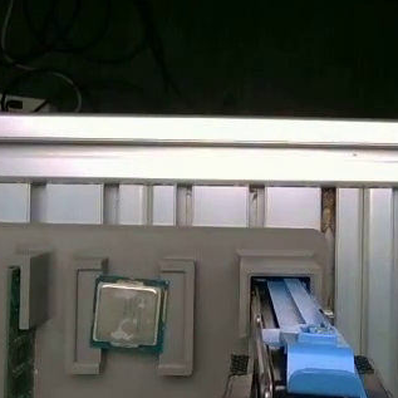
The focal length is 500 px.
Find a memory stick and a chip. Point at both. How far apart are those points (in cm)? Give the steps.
Memory stick: at (20, 368), depth ≈ 24.3 cm
Chip: at (130, 314), depth ≈ 24.9 cm
Gap across the image ≈ 5.9 cm
Depth gap = 24.9 − 24.3 = 0.6 cm
Straight-line distance = √(gap across the image² + depth gap²) = √(5.9² + 0.6²) = 5.9 cm
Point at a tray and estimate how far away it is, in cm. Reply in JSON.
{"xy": [49, 241], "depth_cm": 25.8}
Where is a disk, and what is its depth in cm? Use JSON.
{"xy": [293, 310], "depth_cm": 18.0}
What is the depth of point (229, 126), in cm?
27.2
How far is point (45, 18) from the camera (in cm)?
107.4
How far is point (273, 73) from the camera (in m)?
1.10
